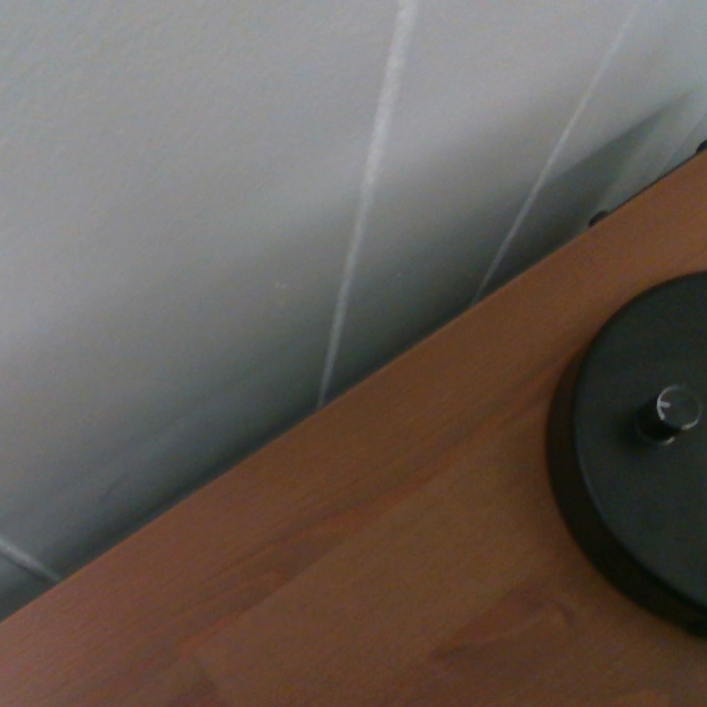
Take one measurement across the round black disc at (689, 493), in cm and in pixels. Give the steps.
Actual span ≈ 11.6 cm
Edge pixels: (689, 276), (689, 630)
Apparent span = 630 − 276 = 354 px
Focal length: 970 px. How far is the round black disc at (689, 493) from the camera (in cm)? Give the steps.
Distance from the camera = focal length × actual span ÷ apparent span = 970 × 11.6 ÷ 354 = 31.8 cm
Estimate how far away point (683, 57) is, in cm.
38.2
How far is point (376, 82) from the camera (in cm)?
25.0
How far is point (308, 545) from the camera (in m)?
0.317
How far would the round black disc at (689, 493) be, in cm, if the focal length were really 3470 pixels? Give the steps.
Distance from the camera = focal length × actual span ÷ apparent span = 3470 × 11.6 ÷ 354 = 113.7 cm
